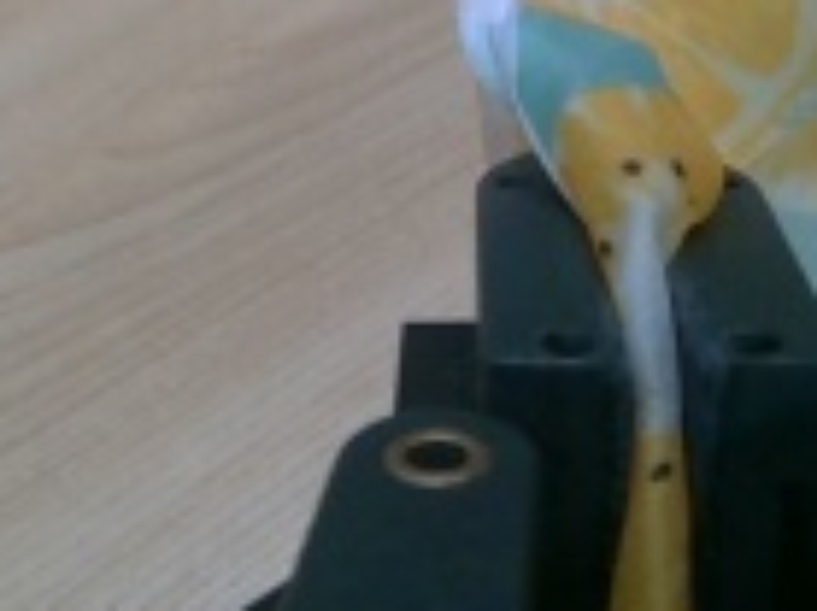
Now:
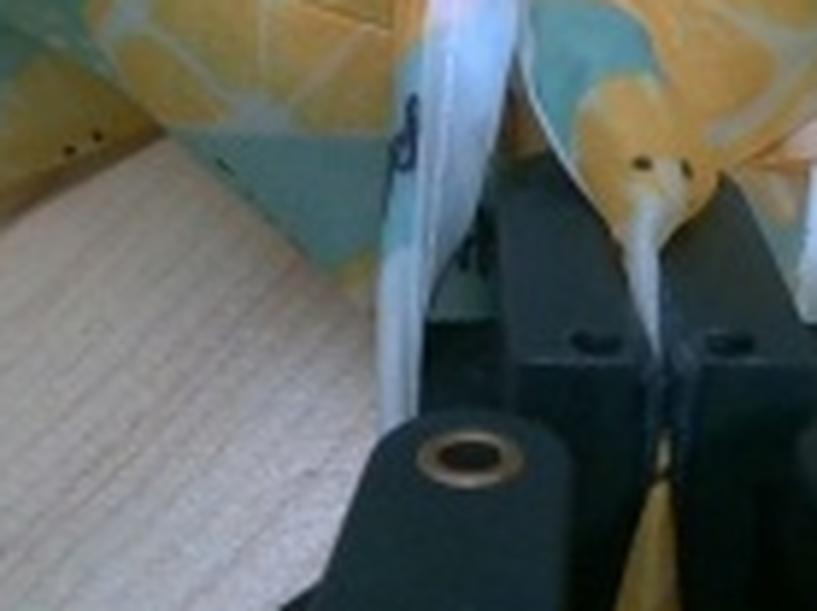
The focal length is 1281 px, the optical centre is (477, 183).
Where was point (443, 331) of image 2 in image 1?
on the gripper
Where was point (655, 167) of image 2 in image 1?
moved
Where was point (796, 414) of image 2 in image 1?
on the gripper
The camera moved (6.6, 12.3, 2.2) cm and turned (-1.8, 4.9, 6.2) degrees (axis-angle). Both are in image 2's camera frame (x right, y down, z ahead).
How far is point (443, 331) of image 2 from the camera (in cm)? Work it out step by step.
Same point in image 1: it moves with the camera, so can't triangulate
Depth: about 9.5 cm
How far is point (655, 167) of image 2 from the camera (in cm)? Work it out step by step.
Same point in image 1: it moved, so can't triangulate
Depth: about 9.5 cm
